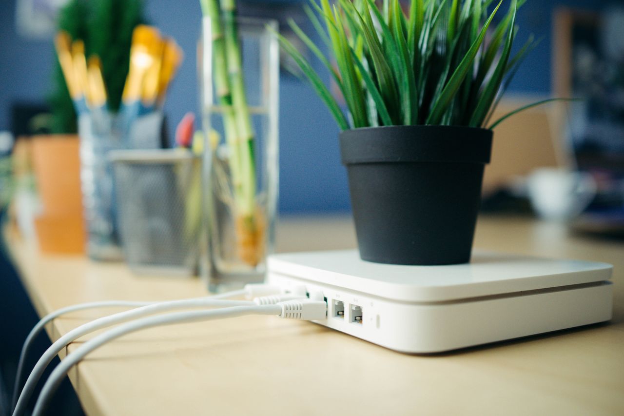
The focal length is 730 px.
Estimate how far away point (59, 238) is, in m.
0.809
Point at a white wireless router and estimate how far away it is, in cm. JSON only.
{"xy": [447, 297], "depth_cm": 39.2}
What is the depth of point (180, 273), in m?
0.635
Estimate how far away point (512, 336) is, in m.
0.415
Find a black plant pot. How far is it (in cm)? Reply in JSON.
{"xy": [415, 190], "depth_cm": 45.0}
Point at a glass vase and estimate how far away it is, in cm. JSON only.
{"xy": [240, 147], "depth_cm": 58.3}
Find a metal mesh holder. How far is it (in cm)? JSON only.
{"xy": [158, 209], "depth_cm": 65.5}
